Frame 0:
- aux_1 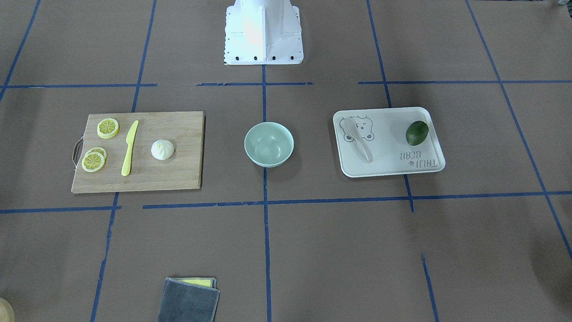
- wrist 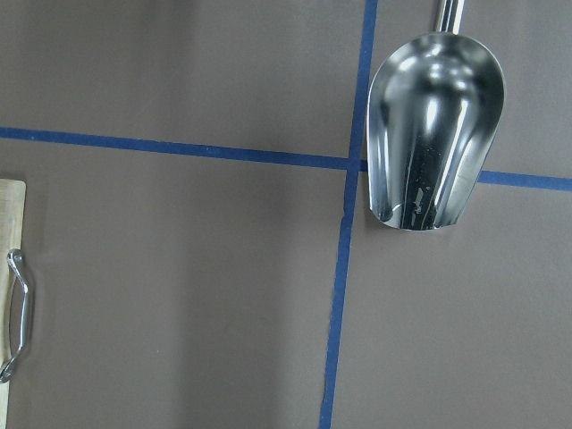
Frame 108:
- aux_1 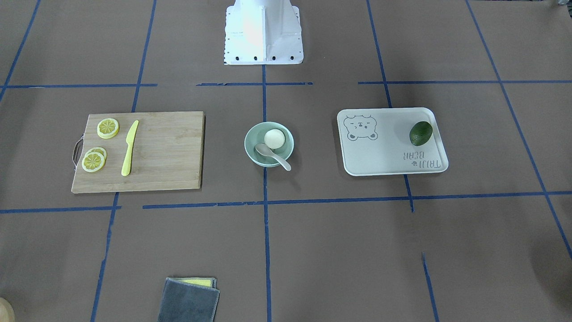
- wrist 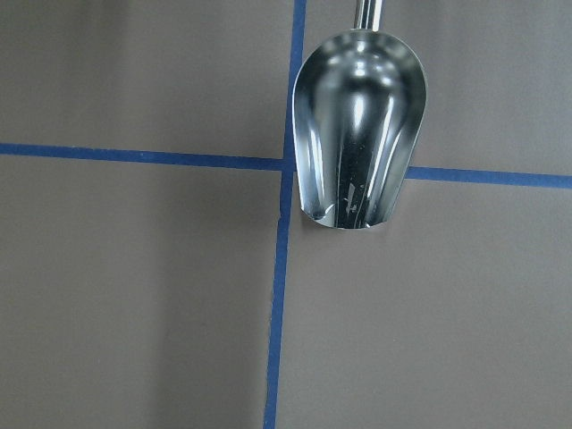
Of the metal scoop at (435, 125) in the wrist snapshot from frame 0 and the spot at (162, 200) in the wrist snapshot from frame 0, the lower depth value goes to the metal scoop at (435, 125) in the wrist snapshot from frame 0.
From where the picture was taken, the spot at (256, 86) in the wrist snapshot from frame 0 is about 36 centimetres away.
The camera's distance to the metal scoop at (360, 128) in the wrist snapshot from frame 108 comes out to 31 centimetres.
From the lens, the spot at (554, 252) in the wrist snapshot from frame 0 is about 34 centimetres away.
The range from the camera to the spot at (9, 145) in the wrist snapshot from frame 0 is 38 centimetres.
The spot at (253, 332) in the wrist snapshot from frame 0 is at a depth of 36 centimetres.
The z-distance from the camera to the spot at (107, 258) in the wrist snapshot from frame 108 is 36 centimetres.
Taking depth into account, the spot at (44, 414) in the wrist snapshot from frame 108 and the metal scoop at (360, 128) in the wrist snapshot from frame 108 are 37 centimetres apart.
